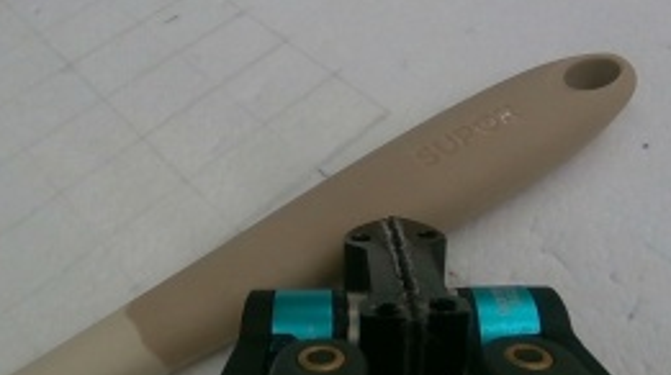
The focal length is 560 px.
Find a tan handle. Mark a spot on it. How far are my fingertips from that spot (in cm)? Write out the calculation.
Where the fingertips would meet: pixel (375, 281), depth ≈ 11.2 cm
Tan handle: pixel (458, 165), depth ≈ 9.6 cm
Ahead = object depth − fingertip depth = 9.6 − 11.2 = -1.6 cm
Right of the fingertips ≈ 1.3 cm
Down from the fingertips ≈ -2.1 cm
Total distance = √(ahead² + right² + down²) = √((-1.6)² + 1.3² + (-2.1)²) = 2.9 cm
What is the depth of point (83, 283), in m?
0.120
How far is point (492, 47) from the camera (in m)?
0.147
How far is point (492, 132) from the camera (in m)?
0.098
